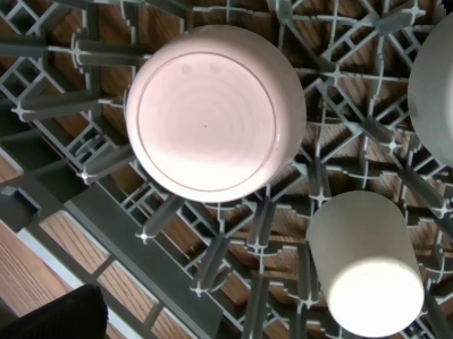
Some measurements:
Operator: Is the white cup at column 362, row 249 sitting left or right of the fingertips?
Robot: Relative to the end effector, the white cup at column 362, row 249 falls on the right.
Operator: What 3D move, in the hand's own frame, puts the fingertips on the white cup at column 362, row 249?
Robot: The fingertips will meet the white cup at column 362, row 249 after a gripper-frame move of 47 mm right, 63 mm down and 105 mm forward.
